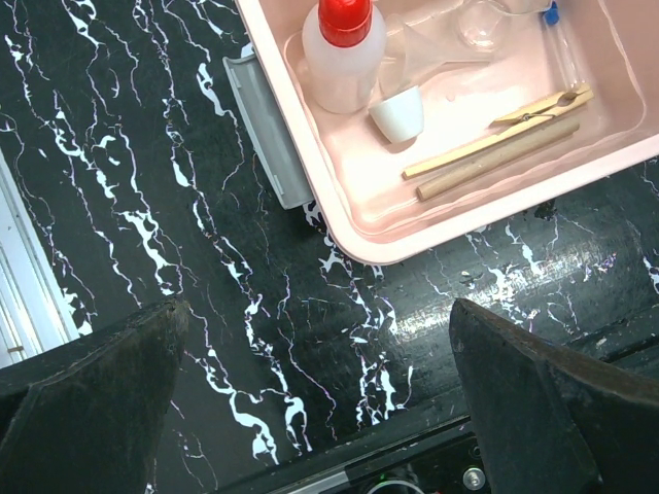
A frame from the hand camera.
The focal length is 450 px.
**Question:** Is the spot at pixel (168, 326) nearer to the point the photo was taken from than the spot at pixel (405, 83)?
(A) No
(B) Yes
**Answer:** (B)

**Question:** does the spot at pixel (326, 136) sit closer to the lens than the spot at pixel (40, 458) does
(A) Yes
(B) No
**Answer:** (B)

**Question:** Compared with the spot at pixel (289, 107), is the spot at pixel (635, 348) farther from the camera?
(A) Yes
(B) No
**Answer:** (A)

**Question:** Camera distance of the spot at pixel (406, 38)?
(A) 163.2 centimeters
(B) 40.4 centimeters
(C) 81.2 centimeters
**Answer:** (B)

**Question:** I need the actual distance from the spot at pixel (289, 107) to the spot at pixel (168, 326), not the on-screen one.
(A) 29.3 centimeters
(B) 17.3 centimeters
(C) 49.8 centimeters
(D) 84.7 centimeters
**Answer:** (B)

